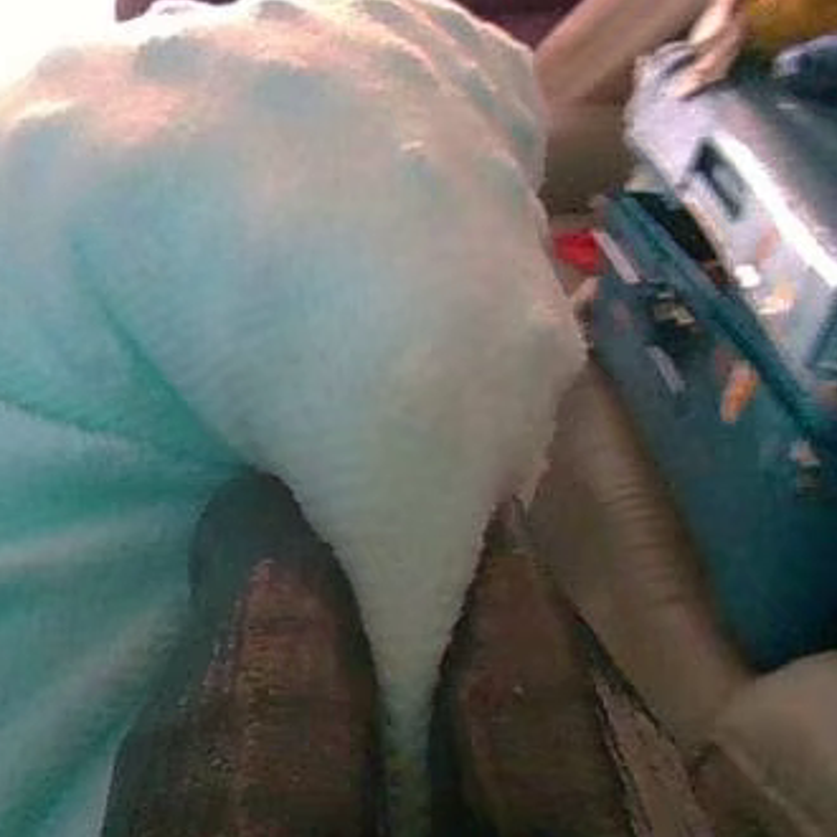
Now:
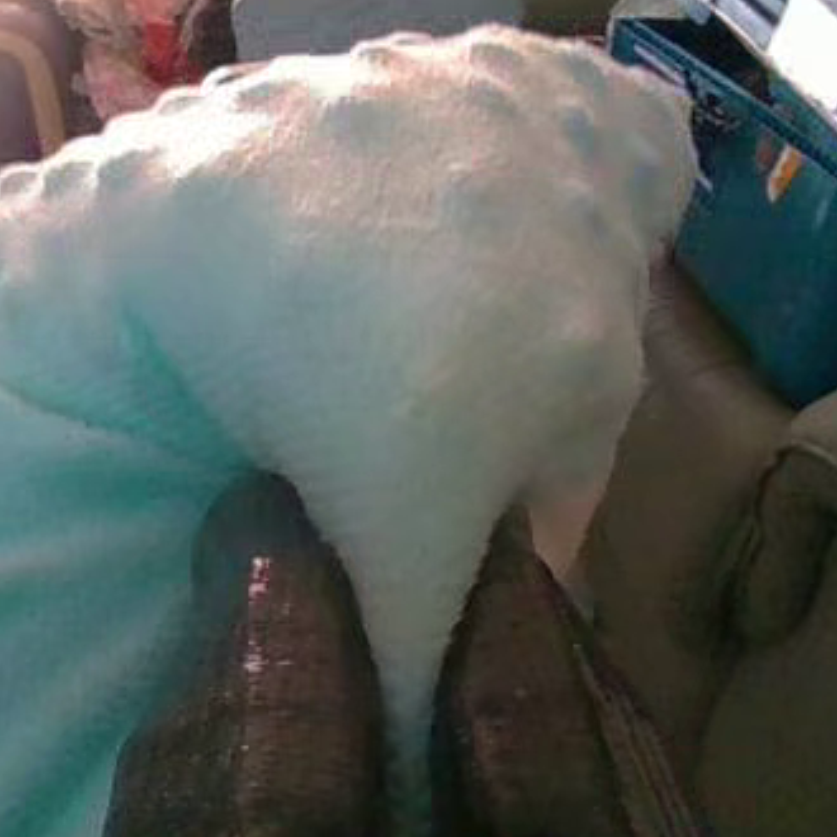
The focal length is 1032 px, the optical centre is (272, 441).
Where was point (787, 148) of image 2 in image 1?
[743, 363]
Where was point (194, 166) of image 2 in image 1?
moved
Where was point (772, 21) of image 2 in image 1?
[734, 216]
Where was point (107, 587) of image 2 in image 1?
moved
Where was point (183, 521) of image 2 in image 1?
moved
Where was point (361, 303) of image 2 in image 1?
moved
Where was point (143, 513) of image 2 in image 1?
moved
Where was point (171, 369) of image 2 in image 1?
moved
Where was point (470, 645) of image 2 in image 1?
on the gripper
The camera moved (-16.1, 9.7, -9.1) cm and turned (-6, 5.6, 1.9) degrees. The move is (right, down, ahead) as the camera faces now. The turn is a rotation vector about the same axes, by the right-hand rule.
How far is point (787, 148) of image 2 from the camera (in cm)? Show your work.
In image 1: (743, 363)
Lens distortion: small
Corrected for the turn = (743, 363) rotated by (6, -5.6, -1.9) degrees = (627, 244)
Disparity in x = 627 - 787 = -160 px
Pixels from centre = 627 - 272 = 355 px
Depth = (focal length · move right - pixels from centre · move ahead) / disparity = (1032 · (-16.1) - 355 · (-9.1)) / (-160) = (-16615.2 - (-3230.5)) / (-160) = -13384.7 / (-160) = 83.7 cm
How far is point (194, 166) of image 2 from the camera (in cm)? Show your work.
In image 1: it moved, so can't triangulate
Estimated depth ≈ 10.4 cm
